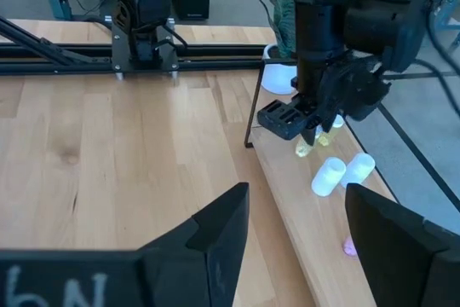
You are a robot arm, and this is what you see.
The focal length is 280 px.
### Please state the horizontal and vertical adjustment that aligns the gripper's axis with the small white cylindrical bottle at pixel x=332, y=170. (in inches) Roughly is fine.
3 inches right, 4 inches down.

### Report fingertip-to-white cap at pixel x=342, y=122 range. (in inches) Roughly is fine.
15 inches.

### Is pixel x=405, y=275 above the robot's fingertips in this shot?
No.

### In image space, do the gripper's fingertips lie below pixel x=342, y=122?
Yes.

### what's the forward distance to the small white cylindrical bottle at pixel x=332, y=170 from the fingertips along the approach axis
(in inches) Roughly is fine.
10 inches.

